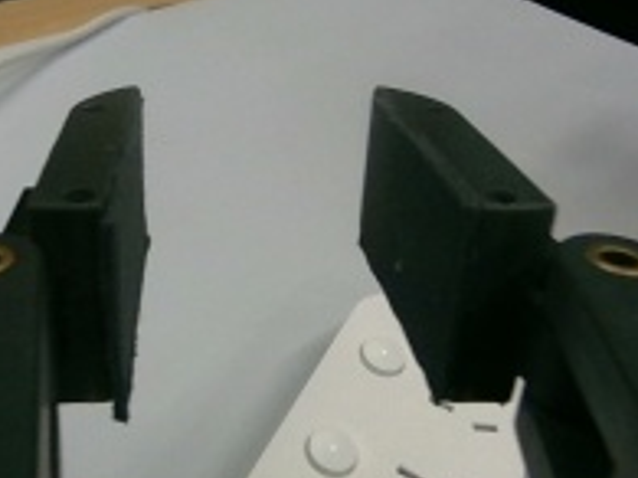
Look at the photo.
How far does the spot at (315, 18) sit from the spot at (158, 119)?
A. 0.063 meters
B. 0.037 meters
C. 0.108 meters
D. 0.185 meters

D

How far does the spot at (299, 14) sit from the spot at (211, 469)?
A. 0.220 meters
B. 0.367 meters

B

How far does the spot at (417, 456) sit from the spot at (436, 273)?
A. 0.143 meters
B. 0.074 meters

A

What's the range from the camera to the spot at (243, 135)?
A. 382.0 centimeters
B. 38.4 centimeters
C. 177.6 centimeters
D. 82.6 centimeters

B

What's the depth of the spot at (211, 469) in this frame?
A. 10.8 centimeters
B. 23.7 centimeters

B

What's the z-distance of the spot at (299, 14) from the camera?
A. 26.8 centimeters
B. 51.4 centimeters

B

